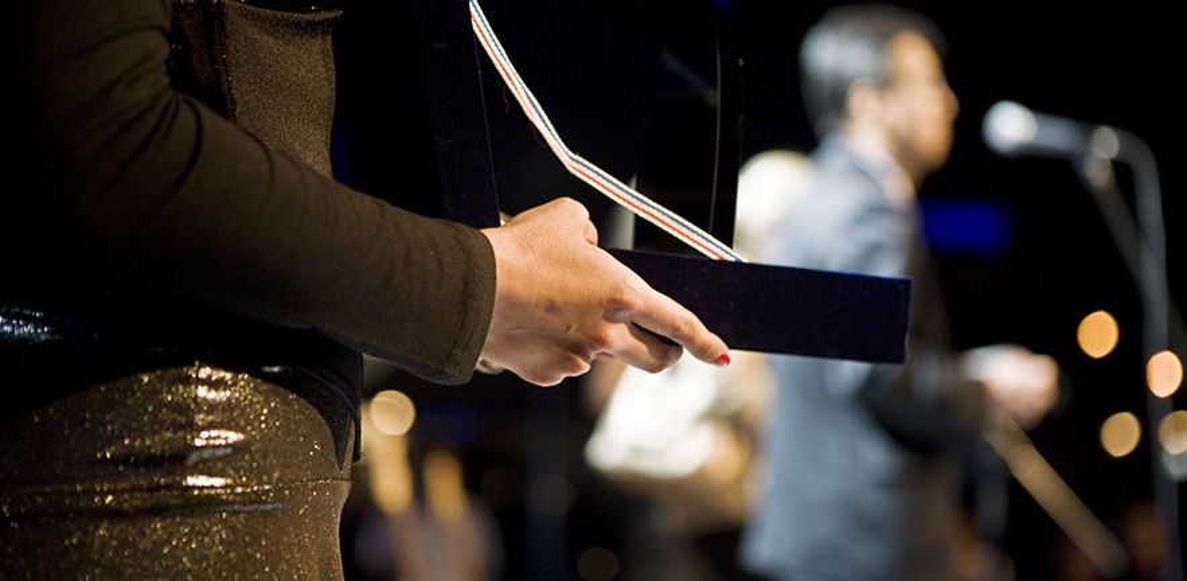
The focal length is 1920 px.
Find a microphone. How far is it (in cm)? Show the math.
Position in the image: (1045, 133)
Edges: (981, 124), (1120, 145)
Apparent span = √((1120 − 981)² + (145 − 124)²) = 141 px
Physical span ≈ 15.0 cm
Distance = focal length × physical span ÷ apparent span = 1920 × 15.0 ÷ 141 = 204.3 cm
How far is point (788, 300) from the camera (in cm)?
90.9
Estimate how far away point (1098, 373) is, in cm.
270.1
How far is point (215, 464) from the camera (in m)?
0.80
